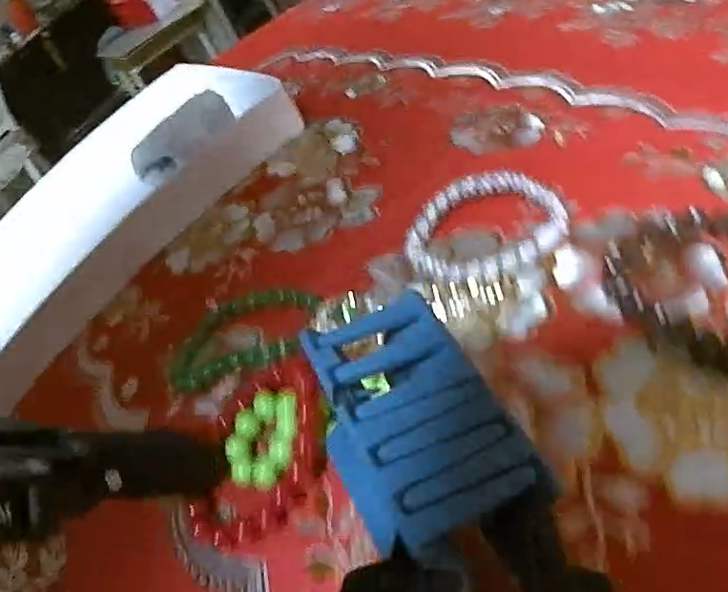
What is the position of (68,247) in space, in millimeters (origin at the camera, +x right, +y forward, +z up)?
(-218, 390, 40)

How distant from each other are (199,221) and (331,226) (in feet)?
0.327

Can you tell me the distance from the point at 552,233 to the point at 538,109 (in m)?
0.095

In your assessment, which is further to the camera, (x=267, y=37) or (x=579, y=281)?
(x=267, y=37)

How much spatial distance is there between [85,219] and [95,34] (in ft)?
10.867

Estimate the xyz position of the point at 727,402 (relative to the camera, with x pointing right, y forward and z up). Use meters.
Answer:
(0.103, 0.141, -0.029)

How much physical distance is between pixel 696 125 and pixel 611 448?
0.162m

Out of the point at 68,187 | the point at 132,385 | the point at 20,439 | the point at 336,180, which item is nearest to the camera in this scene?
the point at 20,439

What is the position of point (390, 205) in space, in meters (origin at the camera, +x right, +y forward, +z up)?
(0.011, 0.262, 0.041)

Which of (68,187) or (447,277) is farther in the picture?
(68,187)

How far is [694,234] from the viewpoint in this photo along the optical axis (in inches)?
7.21

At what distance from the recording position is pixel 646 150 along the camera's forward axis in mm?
223

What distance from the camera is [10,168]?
2627 millimetres

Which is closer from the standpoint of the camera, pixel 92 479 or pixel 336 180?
pixel 92 479

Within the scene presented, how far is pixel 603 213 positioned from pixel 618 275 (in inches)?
1.30

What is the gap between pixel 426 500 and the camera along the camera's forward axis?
3.70 inches

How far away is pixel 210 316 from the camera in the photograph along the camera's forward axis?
10.31 inches

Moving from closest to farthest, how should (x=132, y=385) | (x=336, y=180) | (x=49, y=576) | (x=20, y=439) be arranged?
1. (x=20, y=439)
2. (x=49, y=576)
3. (x=132, y=385)
4. (x=336, y=180)

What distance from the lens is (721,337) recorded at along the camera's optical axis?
15.5cm

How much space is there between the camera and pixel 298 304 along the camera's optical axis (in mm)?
241

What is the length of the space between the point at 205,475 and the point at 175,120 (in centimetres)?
21.6

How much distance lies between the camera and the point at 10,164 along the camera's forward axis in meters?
2.618

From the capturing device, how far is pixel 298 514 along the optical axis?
0.177m
